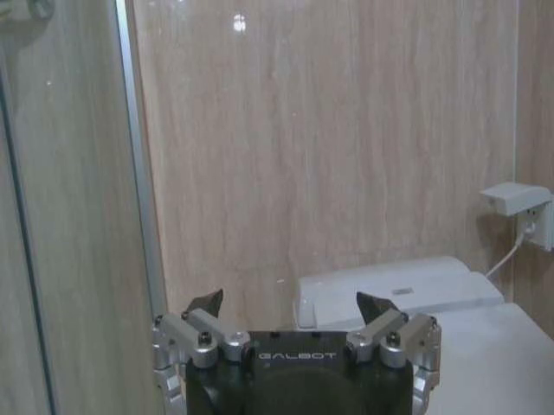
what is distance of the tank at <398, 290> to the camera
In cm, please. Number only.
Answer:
58.9
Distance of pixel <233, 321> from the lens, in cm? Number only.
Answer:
82.1
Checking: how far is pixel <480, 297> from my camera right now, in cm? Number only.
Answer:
54.6
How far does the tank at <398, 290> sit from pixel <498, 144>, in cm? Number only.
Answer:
52.5
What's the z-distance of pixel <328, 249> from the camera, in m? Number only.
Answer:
0.815
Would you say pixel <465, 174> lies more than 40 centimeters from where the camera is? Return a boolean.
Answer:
True
